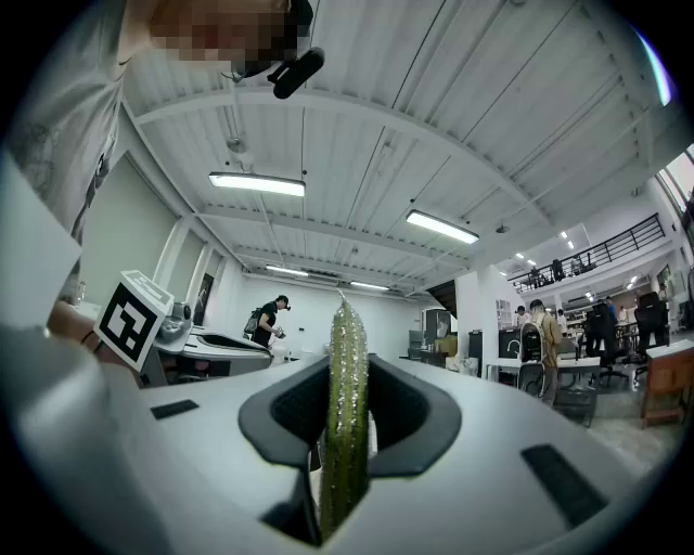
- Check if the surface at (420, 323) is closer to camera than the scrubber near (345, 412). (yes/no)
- no
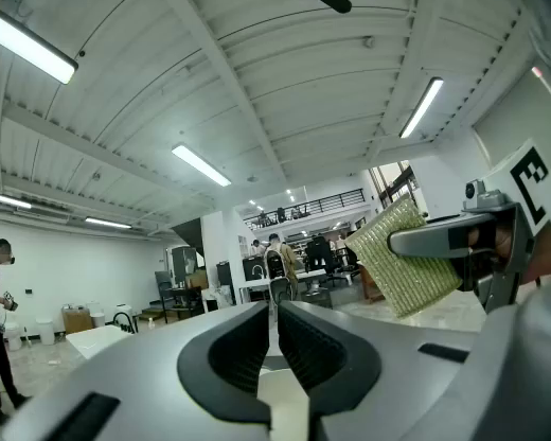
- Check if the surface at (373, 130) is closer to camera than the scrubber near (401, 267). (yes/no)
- no
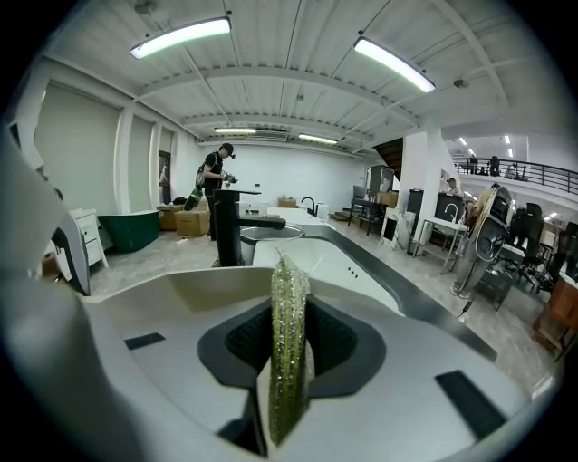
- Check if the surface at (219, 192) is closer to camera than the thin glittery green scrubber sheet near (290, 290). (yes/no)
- no
